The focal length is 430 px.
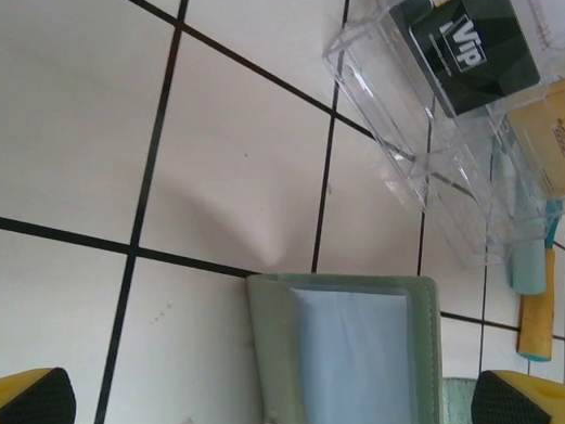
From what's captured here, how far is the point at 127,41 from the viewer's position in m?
0.172

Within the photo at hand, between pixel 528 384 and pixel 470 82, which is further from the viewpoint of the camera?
pixel 470 82

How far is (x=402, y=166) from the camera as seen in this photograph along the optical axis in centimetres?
29.0

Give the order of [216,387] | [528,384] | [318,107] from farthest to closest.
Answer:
[318,107] > [216,387] > [528,384]

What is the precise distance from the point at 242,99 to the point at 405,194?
0.137 m

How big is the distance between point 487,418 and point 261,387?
0.426 ft

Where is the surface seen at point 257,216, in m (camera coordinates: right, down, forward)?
(-0.012, 0.002, 0.207)

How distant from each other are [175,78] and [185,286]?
0.291 feet

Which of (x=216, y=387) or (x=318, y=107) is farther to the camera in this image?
(x=318, y=107)

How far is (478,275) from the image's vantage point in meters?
0.351

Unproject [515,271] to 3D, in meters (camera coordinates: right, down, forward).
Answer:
(0.206, 0.053, 0.383)

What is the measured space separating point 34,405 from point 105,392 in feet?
0.278

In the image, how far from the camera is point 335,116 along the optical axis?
0.821ft

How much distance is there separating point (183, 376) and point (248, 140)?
0.364 ft

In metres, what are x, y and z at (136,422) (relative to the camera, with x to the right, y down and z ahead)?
(-0.057, 0.081, 0.159)

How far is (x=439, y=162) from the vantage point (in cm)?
32.0

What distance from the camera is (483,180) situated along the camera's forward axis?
0.361 metres

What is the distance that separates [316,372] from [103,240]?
10.4 cm

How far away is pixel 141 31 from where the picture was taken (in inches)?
6.92

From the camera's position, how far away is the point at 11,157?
14.1 cm

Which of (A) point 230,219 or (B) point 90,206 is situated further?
(A) point 230,219

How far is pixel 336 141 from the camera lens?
0.249 metres

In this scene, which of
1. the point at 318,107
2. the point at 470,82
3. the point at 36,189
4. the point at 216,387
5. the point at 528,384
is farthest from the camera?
the point at 470,82
